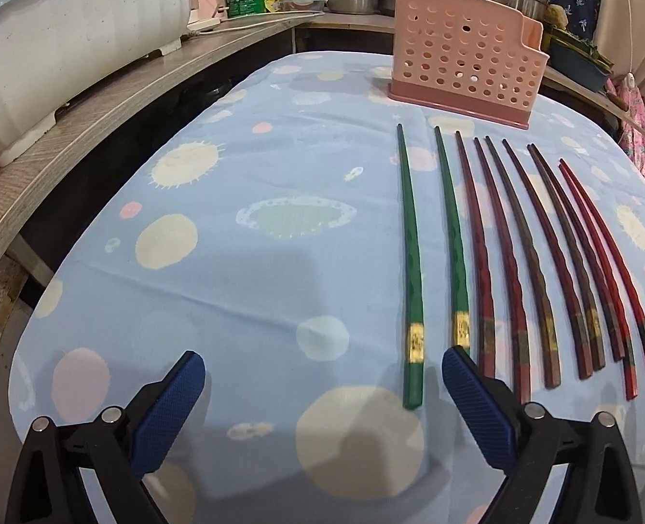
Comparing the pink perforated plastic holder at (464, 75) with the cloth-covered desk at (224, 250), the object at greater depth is the pink perforated plastic holder.
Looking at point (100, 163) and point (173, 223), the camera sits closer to point (173, 223).
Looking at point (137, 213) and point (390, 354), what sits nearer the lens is point (390, 354).
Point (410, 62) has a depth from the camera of 0.265 m.
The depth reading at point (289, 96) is 0.303 m.
